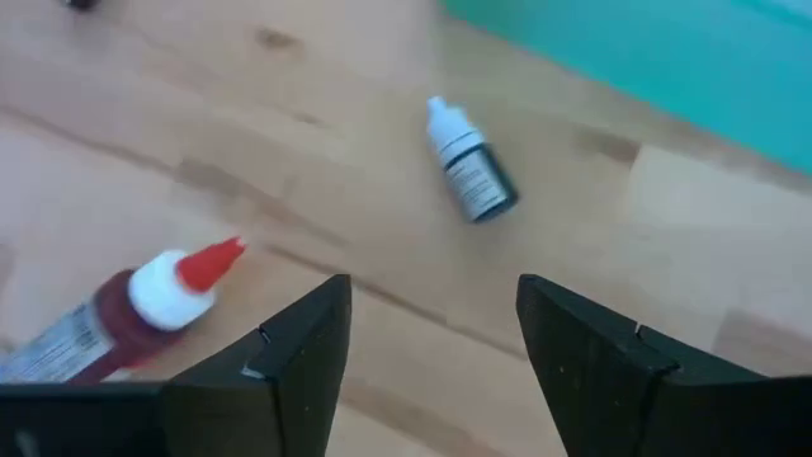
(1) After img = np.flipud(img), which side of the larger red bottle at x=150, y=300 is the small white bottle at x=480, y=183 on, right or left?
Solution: right
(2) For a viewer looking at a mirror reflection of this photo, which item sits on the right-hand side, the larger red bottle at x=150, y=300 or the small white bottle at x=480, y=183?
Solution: the larger red bottle
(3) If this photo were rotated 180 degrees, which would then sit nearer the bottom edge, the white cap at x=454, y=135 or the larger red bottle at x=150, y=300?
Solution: the white cap
